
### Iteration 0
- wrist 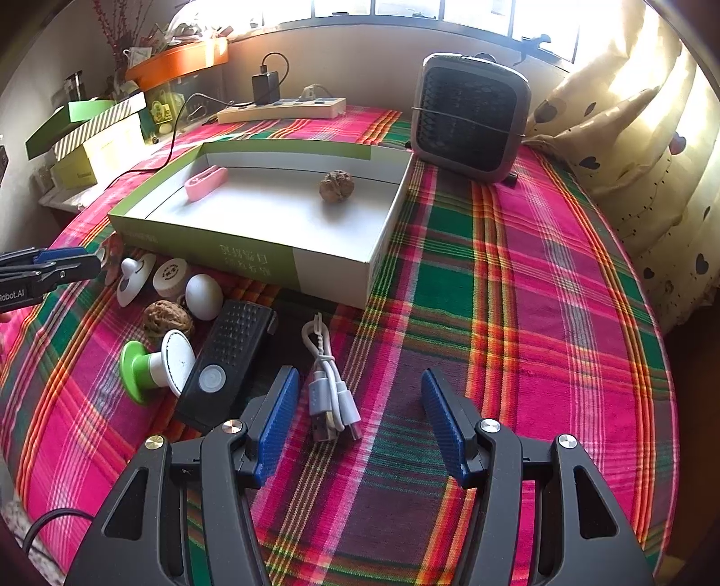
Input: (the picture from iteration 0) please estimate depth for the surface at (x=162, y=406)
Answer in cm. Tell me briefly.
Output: That's 11.0 centimetres.

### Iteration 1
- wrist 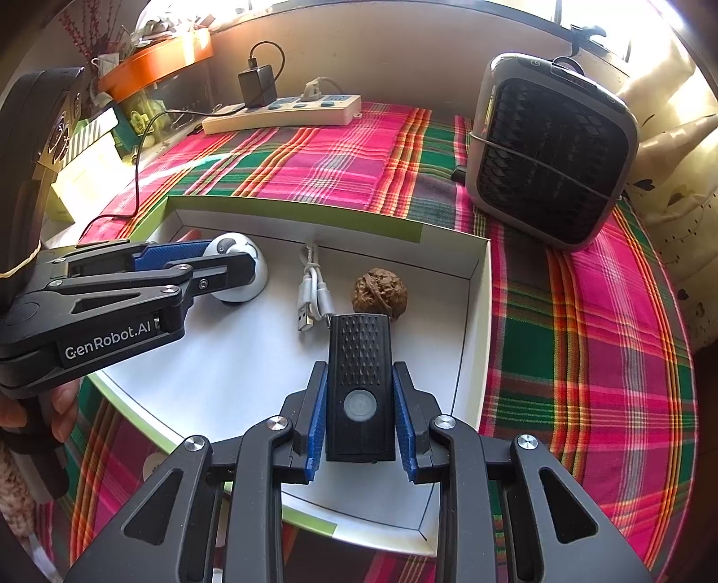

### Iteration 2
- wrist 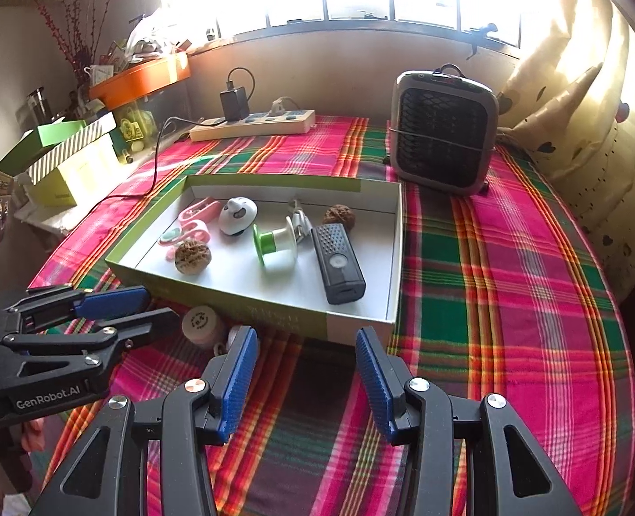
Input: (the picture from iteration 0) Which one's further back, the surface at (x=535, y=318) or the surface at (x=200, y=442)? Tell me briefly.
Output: The surface at (x=535, y=318) lies farther out.
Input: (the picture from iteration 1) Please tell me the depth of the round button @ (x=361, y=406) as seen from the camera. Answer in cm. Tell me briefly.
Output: About 10.1 centimetres from the camera.
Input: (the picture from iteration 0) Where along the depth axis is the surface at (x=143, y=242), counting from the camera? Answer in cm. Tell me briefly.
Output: Around 16.9 centimetres.
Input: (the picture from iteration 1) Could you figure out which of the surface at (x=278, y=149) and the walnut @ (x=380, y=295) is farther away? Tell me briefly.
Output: The surface at (x=278, y=149) is more distant.
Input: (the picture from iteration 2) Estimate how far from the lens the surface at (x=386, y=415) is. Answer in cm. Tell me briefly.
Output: 7.0 centimetres, roughly.
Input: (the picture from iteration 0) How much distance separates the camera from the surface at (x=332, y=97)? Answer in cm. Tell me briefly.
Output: It's 48.8 centimetres away.
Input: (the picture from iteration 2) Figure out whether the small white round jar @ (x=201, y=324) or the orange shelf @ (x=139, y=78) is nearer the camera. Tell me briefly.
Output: That's the small white round jar.
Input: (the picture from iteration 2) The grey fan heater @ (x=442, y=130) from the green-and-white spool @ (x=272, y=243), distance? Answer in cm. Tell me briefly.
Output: Straight line: 20.4 centimetres.
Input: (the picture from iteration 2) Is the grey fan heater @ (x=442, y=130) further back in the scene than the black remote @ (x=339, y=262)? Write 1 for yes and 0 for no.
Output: 1
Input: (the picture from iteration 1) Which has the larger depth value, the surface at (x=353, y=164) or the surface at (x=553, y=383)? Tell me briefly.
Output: The surface at (x=353, y=164) is the more distant one.
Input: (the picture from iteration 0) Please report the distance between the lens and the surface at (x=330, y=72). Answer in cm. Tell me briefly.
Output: It's 44.7 centimetres away.
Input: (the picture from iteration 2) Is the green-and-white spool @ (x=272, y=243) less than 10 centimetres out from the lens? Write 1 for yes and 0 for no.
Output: 0
